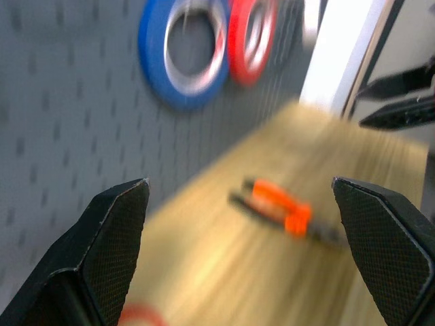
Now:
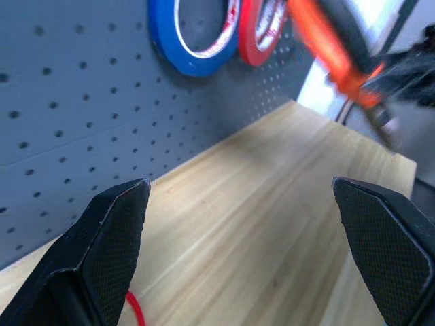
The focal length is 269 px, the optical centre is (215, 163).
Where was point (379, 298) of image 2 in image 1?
on the gripper
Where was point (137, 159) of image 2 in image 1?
hidden
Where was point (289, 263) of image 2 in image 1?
[303, 271]
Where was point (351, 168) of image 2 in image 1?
[358, 165]
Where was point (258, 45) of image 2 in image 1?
[246, 66]
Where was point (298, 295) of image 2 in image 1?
[315, 301]
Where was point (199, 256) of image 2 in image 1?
[216, 274]
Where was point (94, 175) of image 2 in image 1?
hidden
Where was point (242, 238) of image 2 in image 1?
[255, 251]
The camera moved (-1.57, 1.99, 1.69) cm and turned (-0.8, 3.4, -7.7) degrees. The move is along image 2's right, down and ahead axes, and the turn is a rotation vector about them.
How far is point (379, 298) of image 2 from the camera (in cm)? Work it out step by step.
Same point in image 1: it moves with the camera, so can't triangulate
Depth ≈ 7.3 cm
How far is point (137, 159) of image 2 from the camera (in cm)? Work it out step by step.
Same point in image 1: hidden, so can't triangulate
Depth ≈ 31.9 cm
